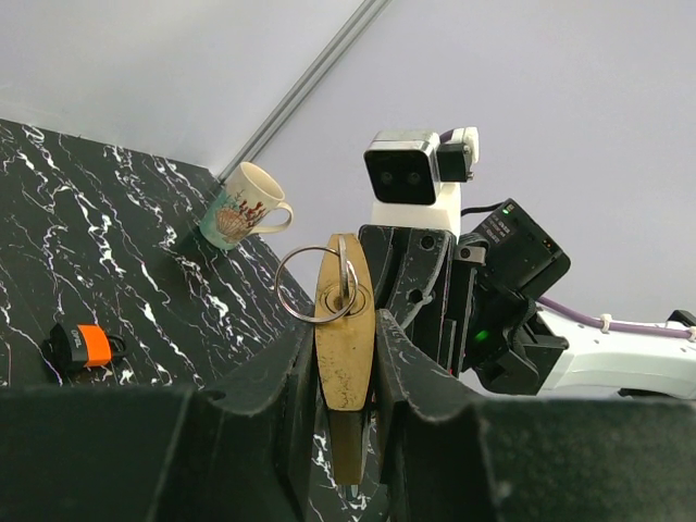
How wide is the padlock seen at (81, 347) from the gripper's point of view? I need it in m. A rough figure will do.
about 0.04 m
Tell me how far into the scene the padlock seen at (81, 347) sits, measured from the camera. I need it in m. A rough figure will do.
about 0.39 m
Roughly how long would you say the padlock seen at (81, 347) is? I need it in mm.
about 65 mm
